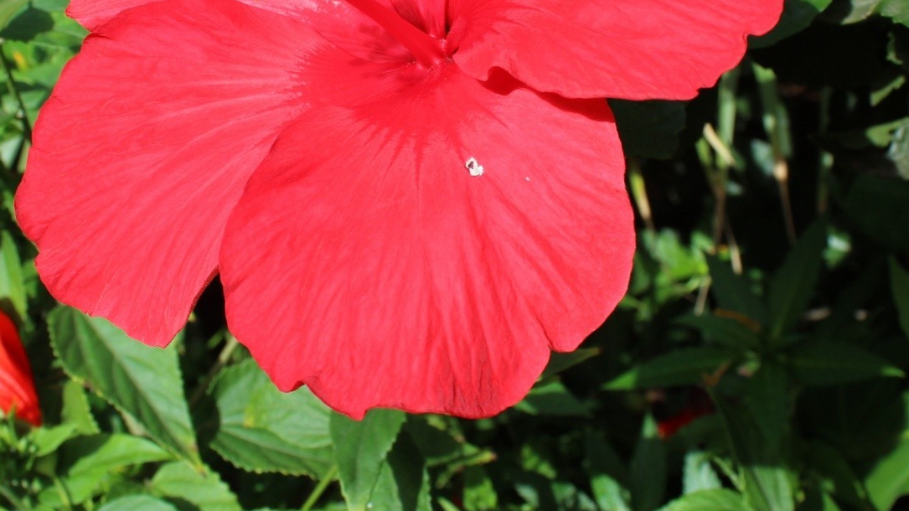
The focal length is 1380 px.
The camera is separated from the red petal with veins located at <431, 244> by 22.8 cm.
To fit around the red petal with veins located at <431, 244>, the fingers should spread 6.9 cm.
